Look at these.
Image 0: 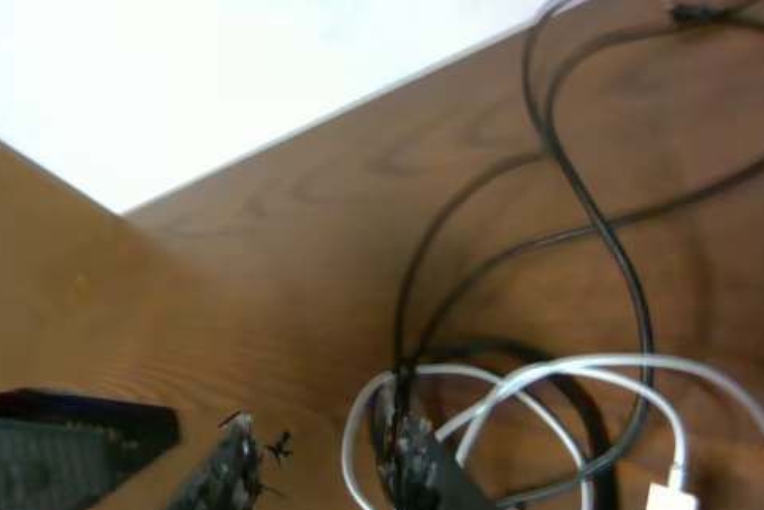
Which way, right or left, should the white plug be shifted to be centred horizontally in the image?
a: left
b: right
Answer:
a
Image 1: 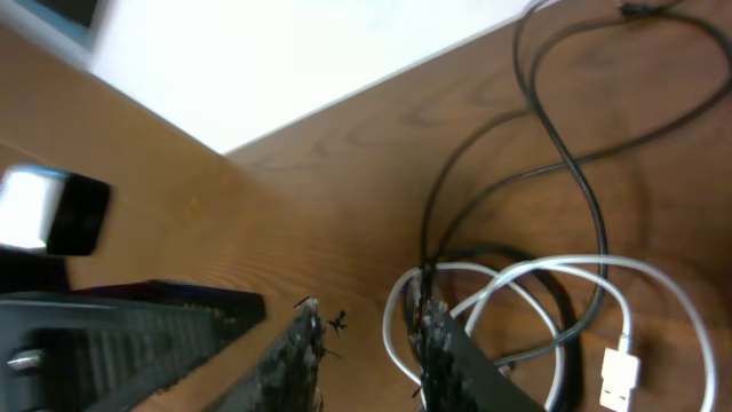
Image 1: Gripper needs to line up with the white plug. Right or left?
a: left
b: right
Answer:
b
